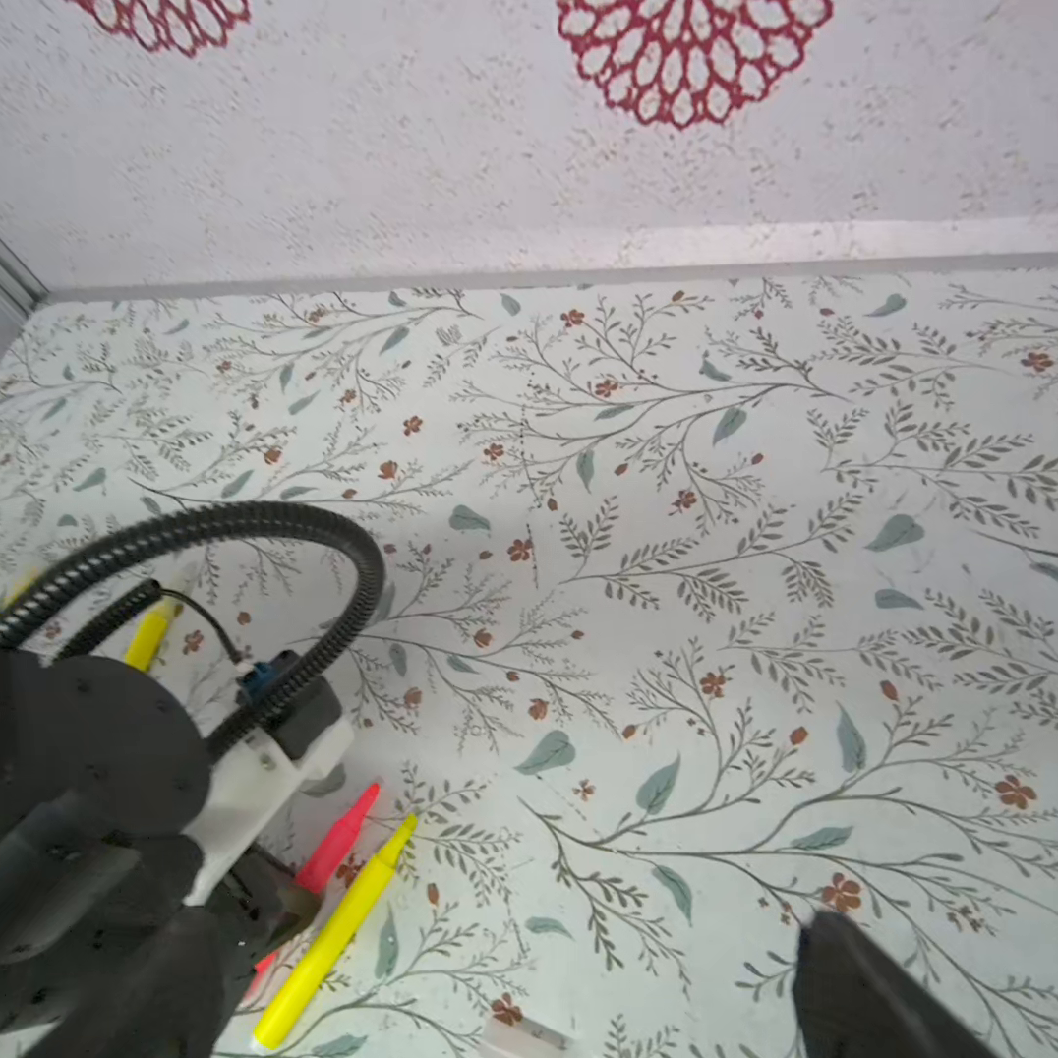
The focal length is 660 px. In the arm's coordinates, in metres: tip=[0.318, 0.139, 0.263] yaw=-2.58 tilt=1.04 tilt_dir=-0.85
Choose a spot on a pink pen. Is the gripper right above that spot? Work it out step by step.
Pink pen: pixel (344, 833)
Spot straight below the gripper: (648, 987)
Error right in the image ≈ -0.155 m
Error up in the image ≈ 0.069 m
Image right, in the arm's axes = (cos(yaw), sin(yaw)) = (cos(-2.58), sin(-2.58)) = (-0.846, -0.533)
Image up, in the arm's axes = (-sin(yaw), cos(yaw)) = (0.533, -0.846)
Move = error right * image right + error up * image up = -0.155 * (-0.846, -0.533) + 0.069 * (0.533, -0.846) = (0.168, 0.024) m
New position = tip + move = (0.318, 0.139) + (0.168, 0.024) = (0.486, 0.163) m
Distance to move = sqrt(0.168^2 + 0.024^2) = 0.170 m
Lined up (within 0.02 m)? 0.170 >= 0.02, so no
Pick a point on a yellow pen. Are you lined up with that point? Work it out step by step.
Yellow pen: pixel (324, 952)
Spot straight below the gripper: (648, 987)
Error right in the image ≈ -0.159 m
Error up in the image ≈ 0.015 m
Image right, in the arm's axes = (cos(yaw), sin(yaw)) = (cos(-2.58), sin(-2.58)) = (-0.846, -0.533)
Image up, in the arm's axes = (-sin(yaw), cos(yaw)) = (0.533, -0.846)
Move = error right * image right + error up * image up = -0.159 * (-0.846, -0.533) + 0.015 * (0.533, -0.846) = (0.143, 0.072) m
New position = tip + move = (0.318, 0.139) + (0.143, 0.072) = (0.461, 0.211) m
Distance to move = sqrt(0.143^2 + 0.072^2) = 0.160 m
Lined up (within 0.02 m)? 0.160 >= 0.02, so no
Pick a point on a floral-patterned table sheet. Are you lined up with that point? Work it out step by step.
Floral-patterned table sheet: pixel (934, 604)
Spot straight below the gripper: (648, 987)
Error right in the image ≈ 0.168 m
Error up in the image ≈ 0.161 m
Image right, in the arm's axes = (cos(yaw), sin(yaw)) = (cos(-2.58), sin(-2.58)) = (-0.846, -0.533)
Image up, in the arm's axes = (-sin(yaw), cos(yaw)) = (0.533, -0.846)
Move = error right * image right + error up * image up = 0.168 * (-0.846, -0.533) + 0.161 * (0.533, -0.846) = (-0.056, -0.226) m
New position = tip + move = (0.318, 0.139) + (-0.056, -0.226) = (0.262, -0.087) m
Distance to move = sqrt((-0.056)^2 + (-0.226)^2) = 0.233 m
Lined up (within 0.02 m)? 0.233 >= 0.02, so no
